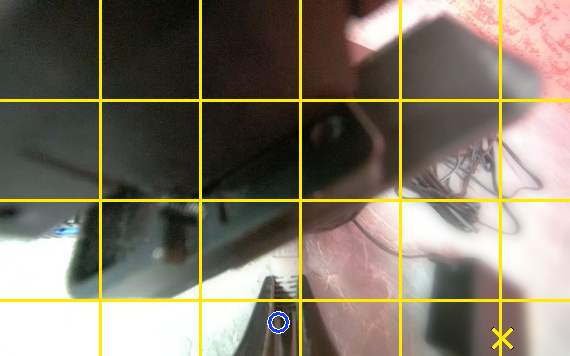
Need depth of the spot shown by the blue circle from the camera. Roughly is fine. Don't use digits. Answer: seven centimetres
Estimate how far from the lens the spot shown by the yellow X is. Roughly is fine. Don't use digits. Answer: ten centimetres
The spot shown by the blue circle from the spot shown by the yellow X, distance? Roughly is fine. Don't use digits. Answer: twelve centimetres
